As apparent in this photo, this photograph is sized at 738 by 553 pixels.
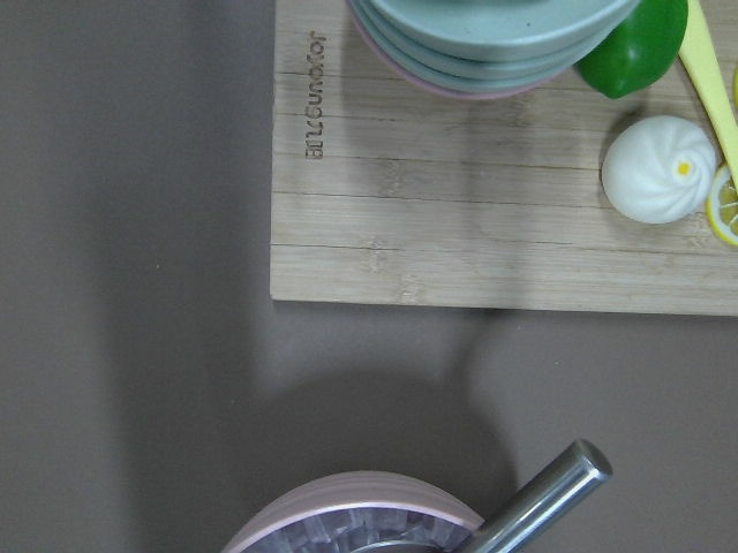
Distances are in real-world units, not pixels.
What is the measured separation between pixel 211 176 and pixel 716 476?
391 mm

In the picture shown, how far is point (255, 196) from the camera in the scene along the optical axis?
327 mm

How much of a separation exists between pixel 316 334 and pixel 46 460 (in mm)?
193

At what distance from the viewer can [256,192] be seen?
0.327 metres

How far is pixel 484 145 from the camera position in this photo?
0.313m

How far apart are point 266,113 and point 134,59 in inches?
3.27

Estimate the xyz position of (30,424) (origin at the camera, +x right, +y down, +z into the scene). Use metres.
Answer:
(-0.217, 0.096, 0.340)

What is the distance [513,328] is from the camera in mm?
345

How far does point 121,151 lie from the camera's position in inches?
12.62

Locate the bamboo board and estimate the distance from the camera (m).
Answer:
[460, 230], 0.319 m

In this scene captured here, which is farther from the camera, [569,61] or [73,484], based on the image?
[73,484]

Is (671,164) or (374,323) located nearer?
(671,164)

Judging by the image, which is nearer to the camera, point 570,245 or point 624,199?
point 624,199

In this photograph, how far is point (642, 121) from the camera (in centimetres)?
29.5

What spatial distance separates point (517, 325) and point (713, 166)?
0.141 metres

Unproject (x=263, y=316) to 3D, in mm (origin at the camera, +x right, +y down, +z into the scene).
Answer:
(-68, 26, 337)

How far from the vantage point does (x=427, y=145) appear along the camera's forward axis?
31.2cm

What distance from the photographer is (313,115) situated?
0.307m
